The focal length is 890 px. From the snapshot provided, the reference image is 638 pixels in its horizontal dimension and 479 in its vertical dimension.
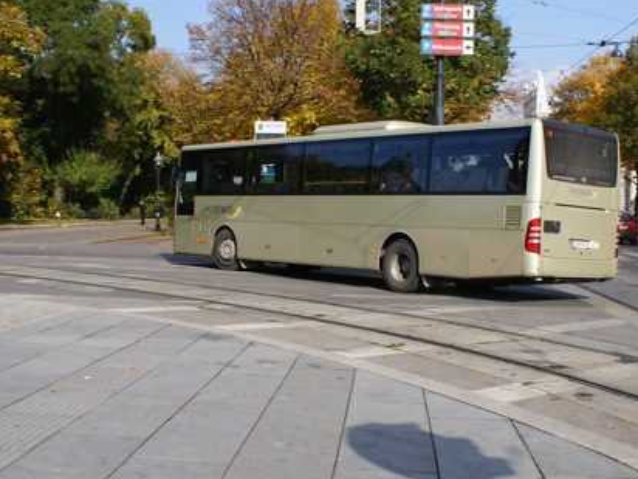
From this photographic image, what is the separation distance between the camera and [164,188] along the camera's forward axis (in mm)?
72850

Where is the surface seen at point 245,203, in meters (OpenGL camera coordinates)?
(-1.68, 0.82, -20.82)

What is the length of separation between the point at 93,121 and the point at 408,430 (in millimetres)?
57274

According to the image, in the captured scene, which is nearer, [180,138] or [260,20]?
[260,20]

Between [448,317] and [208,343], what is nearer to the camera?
[208,343]

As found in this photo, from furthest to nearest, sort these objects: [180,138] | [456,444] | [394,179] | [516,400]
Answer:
[180,138] → [394,179] → [516,400] → [456,444]

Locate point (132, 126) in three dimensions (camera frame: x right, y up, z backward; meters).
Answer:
(-13.02, 7.93, -63.84)

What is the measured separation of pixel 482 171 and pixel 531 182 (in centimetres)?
115

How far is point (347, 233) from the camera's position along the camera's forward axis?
59.0 ft

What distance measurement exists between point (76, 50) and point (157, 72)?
10178mm

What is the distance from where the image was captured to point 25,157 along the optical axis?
196 ft

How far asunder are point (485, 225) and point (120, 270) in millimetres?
8797

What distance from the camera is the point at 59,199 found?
5823 cm

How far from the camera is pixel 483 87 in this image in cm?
4110

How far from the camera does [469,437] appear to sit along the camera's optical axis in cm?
588

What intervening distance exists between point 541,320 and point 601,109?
4997 centimetres

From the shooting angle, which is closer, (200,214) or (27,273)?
(27,273)

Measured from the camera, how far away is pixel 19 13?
41.8 metres

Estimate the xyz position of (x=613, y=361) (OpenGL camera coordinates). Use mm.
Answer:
(3128, -1299, -9195)

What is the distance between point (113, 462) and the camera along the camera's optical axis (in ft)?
17.1

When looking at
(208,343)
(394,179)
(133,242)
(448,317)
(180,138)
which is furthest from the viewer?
(180,138)

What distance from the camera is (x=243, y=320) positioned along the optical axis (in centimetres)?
1188

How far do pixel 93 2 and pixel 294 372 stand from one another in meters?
55.6
